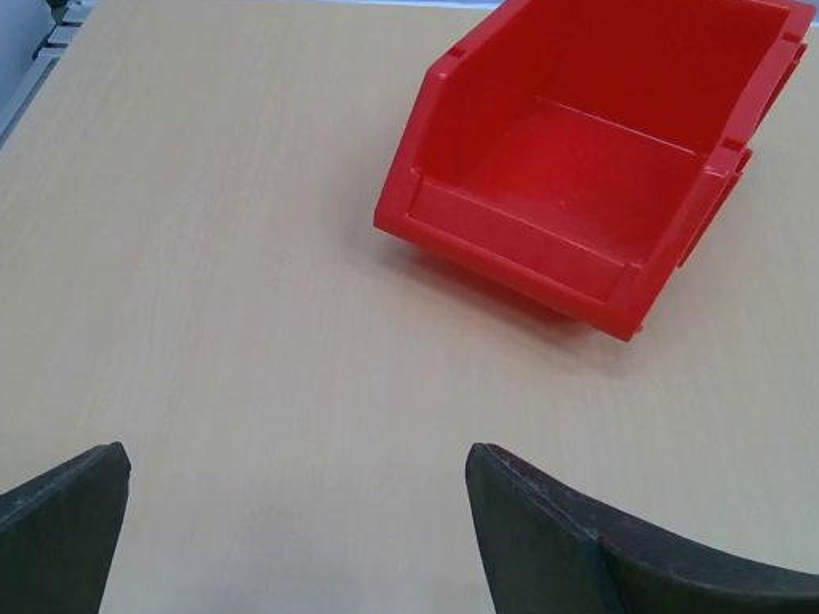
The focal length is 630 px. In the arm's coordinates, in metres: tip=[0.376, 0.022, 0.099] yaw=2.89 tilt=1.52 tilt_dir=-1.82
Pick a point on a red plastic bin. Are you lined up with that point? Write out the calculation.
Red plastic bin: pixel (575, 151)
Where the gripper would land if it went straight down: (311, 582)
Error right in the picture ≈ 0.144 m
Error up in the picture ≈ 0.230 m
Picture right, in the arm's axes = (cos(yaw), sin(yaw)) = (cos(2.89), sin(2.89)) = (-0.969, 0.249)
Picture up, in the arm's axes = (-sin(yaw), cos(yaw)) = (-0.249, -0.969)
Move = error right · picture right + error up · picture up = 0.144 · (-0.969, 0.249) + 0.230 · (-0.249, -0.969) = (-0.197, -0.187) m
Goal = tip + move = (0.376, 0.022) + (-0.197, -0.187) = (0.179, -0.165) m
Length of the move = √((-0.197)² + (-0.187)²) = 0.272 m
Lined up (within 0.02 m)? 0.272 ≥ 0.02, so no
